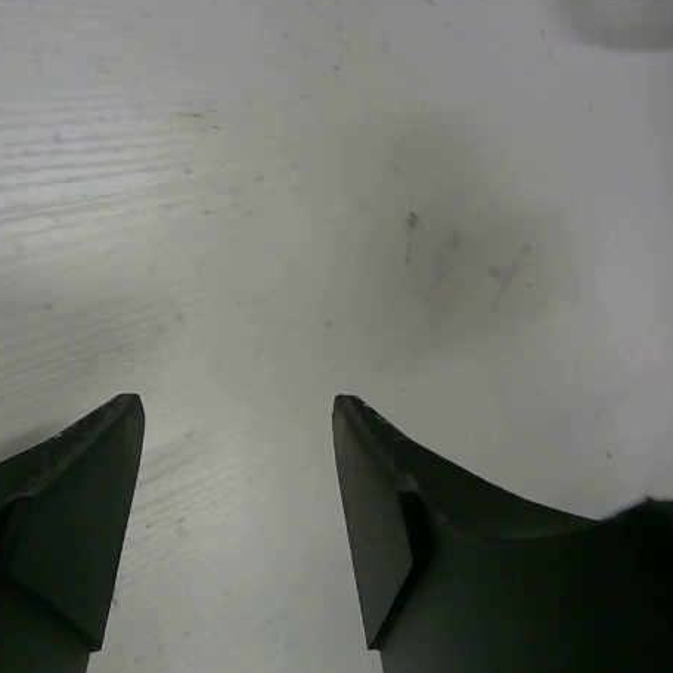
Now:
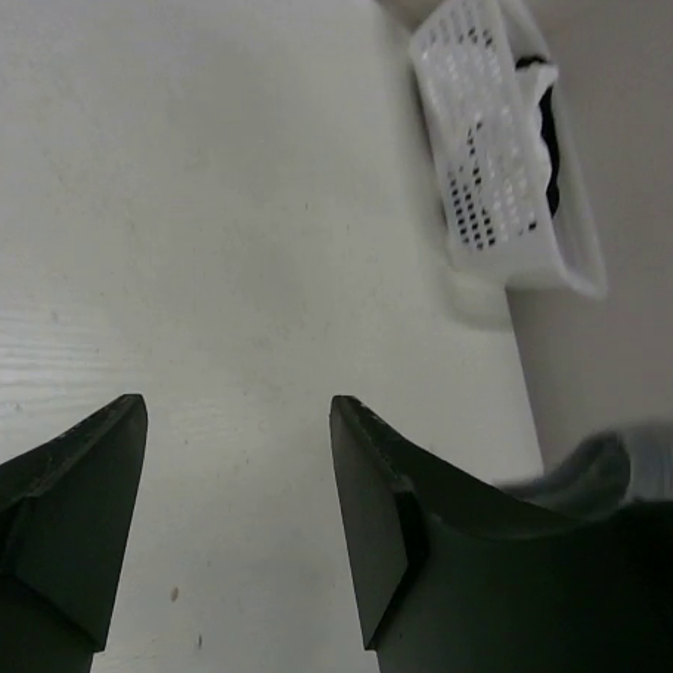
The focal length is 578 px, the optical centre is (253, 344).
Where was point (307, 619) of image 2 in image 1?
[304, 523]
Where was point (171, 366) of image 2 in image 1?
out of view
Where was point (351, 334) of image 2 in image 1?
[384, 81]
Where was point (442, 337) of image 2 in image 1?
[556, 70]
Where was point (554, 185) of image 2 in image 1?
out of view
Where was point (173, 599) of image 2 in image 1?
hidden
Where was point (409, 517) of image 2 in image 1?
on the gripper
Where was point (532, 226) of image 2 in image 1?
out of view
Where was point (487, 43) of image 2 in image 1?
out of view
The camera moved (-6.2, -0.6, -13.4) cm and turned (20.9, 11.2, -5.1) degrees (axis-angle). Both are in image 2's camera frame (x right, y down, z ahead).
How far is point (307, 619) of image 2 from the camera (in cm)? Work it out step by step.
Same point in image 1: (304, 523)
Lens distortion: small
With the camera's turn undone = (304, 523) rotated by (-20.9, -11.2, 5.1) degrees = (157, 799)
Disparity in y = 799 − 619 = 180 px
Pixels from centre = 799 − 344 = 455 px
Depth = (focal length × move down − pixels from centre × move ahead) / disparity = (578 × (-0.6) − 455 × (-13.4)) / 180 = (-346.8 − (-6097)) / 180 = 5750.2 / 180 = 31.9 cm
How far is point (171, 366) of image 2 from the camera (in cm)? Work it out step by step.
Same point in image 1: out of view, so can't triangulate
Estimated depth ≈ 28.7 cm
